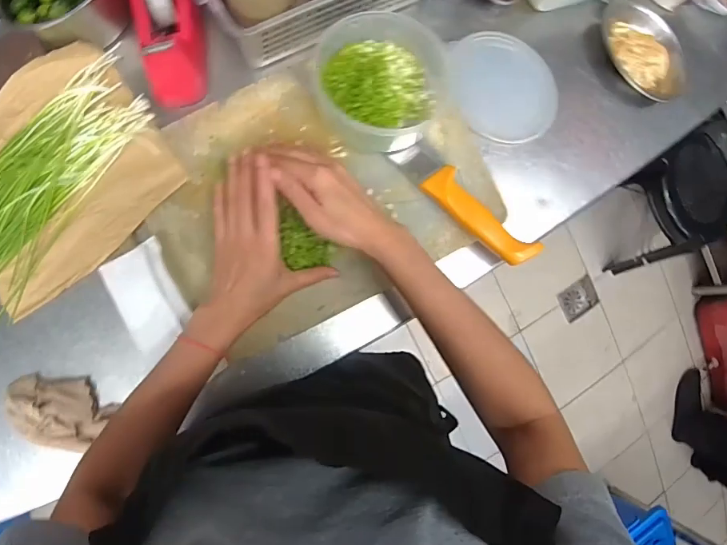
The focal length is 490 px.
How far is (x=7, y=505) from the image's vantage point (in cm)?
45.1

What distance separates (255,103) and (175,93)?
0.091 metres

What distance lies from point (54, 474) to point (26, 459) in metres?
0.043

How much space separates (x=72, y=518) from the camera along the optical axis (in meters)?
0.302

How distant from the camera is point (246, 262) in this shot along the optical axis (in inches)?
17.40

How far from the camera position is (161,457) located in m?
0.247

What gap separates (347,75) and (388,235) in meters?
0.191

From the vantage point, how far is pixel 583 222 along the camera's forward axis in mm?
1479

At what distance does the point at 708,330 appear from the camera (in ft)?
4.896

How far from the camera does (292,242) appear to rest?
0.466 metres

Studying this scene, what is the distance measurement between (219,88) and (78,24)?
193mm

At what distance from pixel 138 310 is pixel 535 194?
0.457 meters

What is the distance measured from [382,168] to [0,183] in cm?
43.7

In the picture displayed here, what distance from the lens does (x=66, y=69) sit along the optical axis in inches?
18.14

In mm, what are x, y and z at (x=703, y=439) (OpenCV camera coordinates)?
(1368, 668, 1530)

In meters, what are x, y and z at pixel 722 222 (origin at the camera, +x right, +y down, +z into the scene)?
(1.075, -0.131, 1.172)

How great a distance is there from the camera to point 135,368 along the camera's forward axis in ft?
1.602

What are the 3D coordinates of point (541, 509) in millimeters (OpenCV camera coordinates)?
(105, 135, 246)
